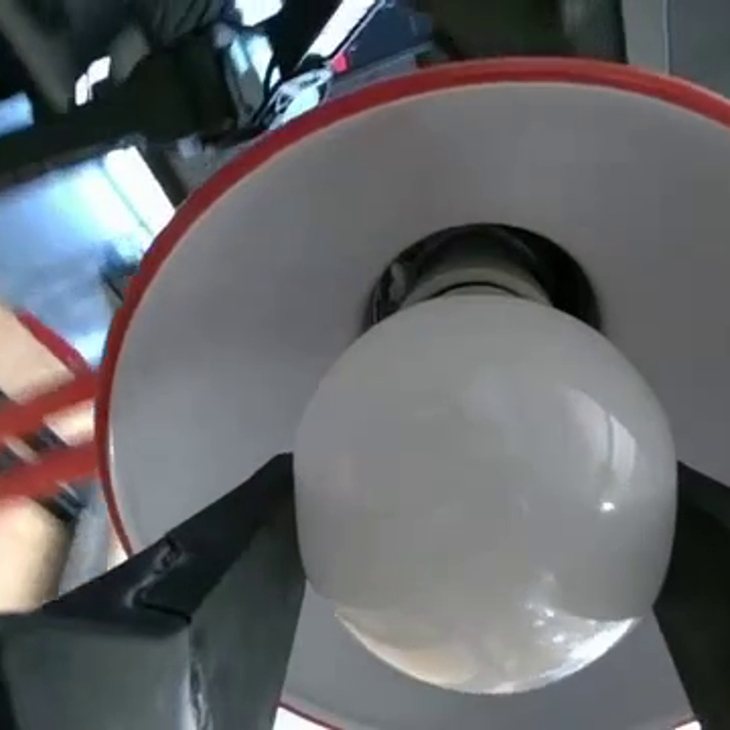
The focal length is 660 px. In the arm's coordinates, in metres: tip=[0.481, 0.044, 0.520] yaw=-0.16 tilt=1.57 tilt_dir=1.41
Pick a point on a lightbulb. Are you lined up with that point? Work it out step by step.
Lightbulb: at (485, 497)
Where the gripper would land, going straight down: left of the image
Offset right in the image ≈ -0.013 m (as if seen from straight overhead; perspective puts the point's pixel right of the landing spot)
Offset up in the image ≈ -0.026 m
Image right, in the arm's axes = (cos(yaw), sin(yaw)) = (cos(-0.16), sin(-0.16)) = (0.987, -0.159)
Image up, in the arm's axes = (-sin(yaw), cos(yaw)) = (0.159, 0.987)
Move = offset right × image right + offset up × image up = -0.013 × (0.987, -0.159) + (-0.026) × (0.159, 0.987) = (-0.017, -0.024) m
Target = tip + move = (0.481, 0.044) + (-0.017, -0.024) = (0.464, 0.020) m
Distance to move = √((-0.017)² + (-0.024)²) = 0.029 m
Lined up (within 0.02 m)? 0.029 ≥ 0.02, so no
